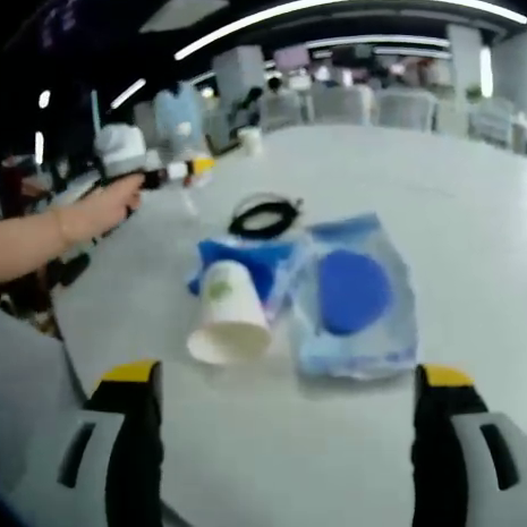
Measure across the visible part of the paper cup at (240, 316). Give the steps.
Actual size: about 5.3 cm
Edge pixels: (202, 307), (266, 323)
Apparent size = sqrt((266 - 202)^2 + (323 - 307)^2) = 66 px
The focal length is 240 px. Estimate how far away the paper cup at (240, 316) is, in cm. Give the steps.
Depth = focal length * actual size / apparent size = 240 * 5.3 / 66 = 19.3 cm
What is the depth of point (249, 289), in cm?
21.2
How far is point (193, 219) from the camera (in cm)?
45.9
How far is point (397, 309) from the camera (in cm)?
20.9
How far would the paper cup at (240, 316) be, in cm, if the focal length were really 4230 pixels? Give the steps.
Depth = focal length * actual size / apparent size = 4230 * 5.3 / 66 = 339.7 cm
